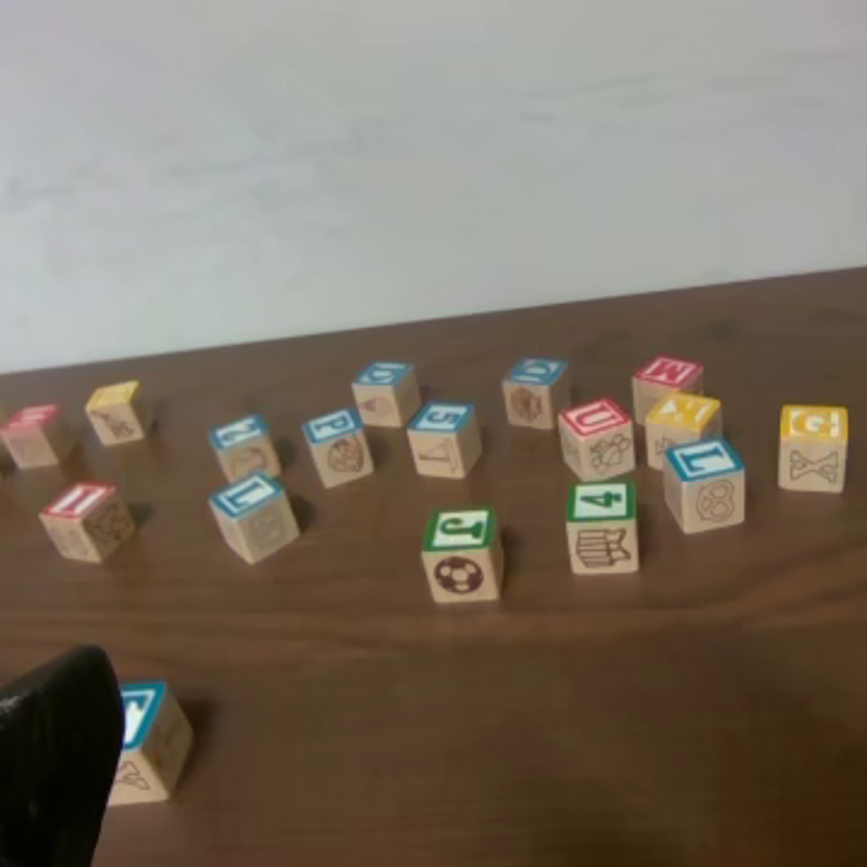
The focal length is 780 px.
The physical width of the block located at [444, 429] comes out to 3.8 cm.
The distance between the camera and the block located at [444, 429] comes out to 42.0 cm.
